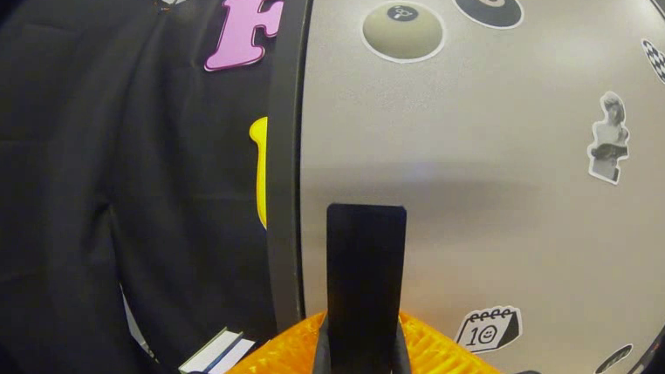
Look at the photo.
At which pixel can you see the cut-out figure sticker, and how far away, in mm?

[609, 139], 103 mm

The point at [226, 315] and the point at [522, 218]: which of them is farther from the lens?

The point at [226, 315].

How far is the calendar sticker from where the picture was taken?

127 mm.

Estimate the distance from the camera to the black eight-ball sticker.

116 mm.

Find the beige billiard ball sticker and give the pixel.

[403, 31]

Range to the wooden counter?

Not visible.

